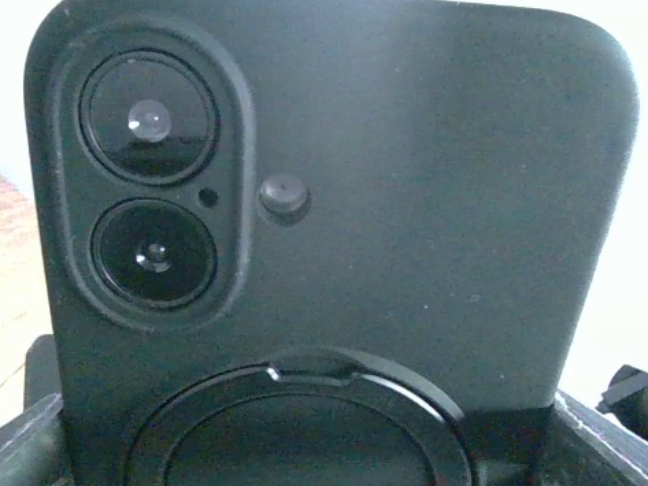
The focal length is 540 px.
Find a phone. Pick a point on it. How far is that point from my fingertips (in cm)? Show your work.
Where the fingertips would meet: pixel (300, 421), depth ≈ 9.5 cm
Phone: pixel (324, 207), depth ≈ 6.6 cm
Ahead = object depth - fingertip depth = 6.6 - 9.5 = -2.9 cm
Right of the fingertips ≈ 0.3 cm
Down from the fingertips ≈ -3.7 cm
Distance = √(ahead² + right² + down²) = √((-2.9)² + 0.3² + (-3.7)²) = 4.7 cm
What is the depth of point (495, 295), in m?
0.07
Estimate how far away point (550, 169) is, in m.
0.07
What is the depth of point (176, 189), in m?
0.07
